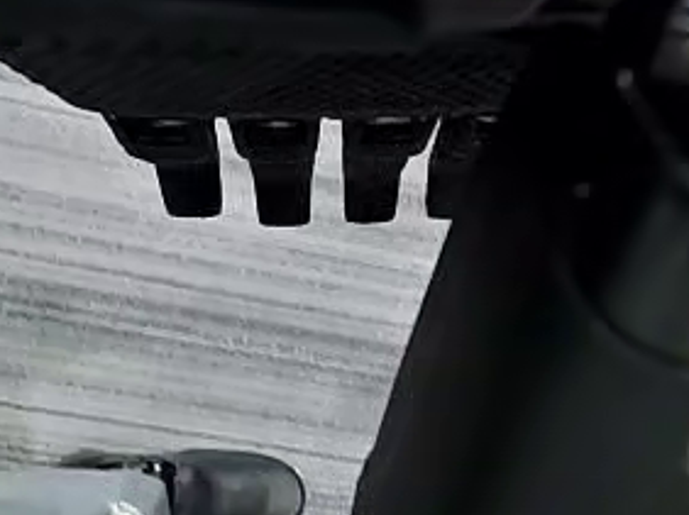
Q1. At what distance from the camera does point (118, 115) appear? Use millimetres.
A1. I'd say 93 millimetres.

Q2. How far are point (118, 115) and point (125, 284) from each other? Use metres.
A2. About 0.529 metres apart.

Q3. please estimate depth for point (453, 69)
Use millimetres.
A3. Somewhere near 78 millimetres.

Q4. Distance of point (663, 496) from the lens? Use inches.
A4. That's 1.9 inches.

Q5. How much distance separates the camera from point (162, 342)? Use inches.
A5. Close to 23.2 inches.

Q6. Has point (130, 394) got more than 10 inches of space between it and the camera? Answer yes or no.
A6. yes

